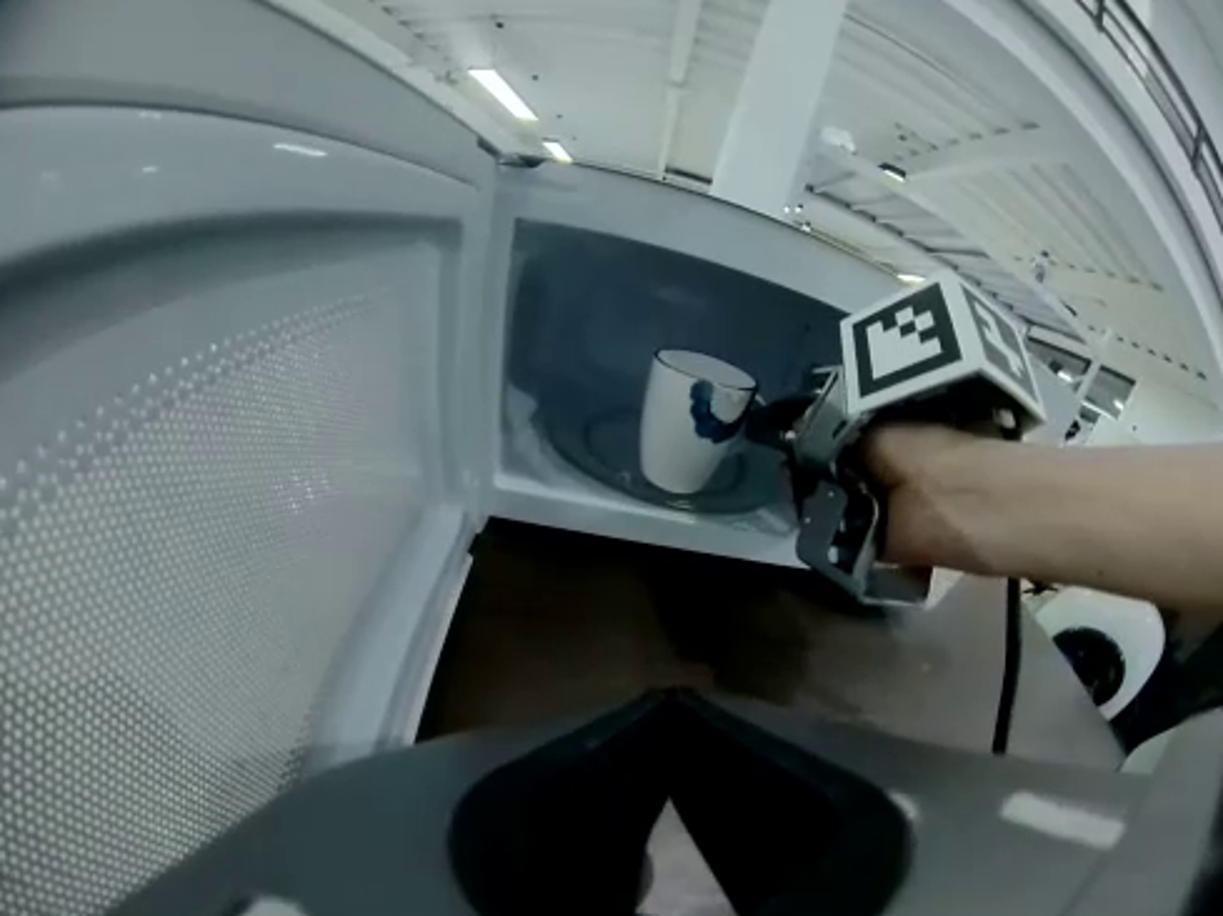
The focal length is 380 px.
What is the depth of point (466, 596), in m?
0.220
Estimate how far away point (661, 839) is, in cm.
14.3
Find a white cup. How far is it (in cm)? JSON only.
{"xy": [699, 399], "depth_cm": 24.8}
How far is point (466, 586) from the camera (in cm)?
22.6
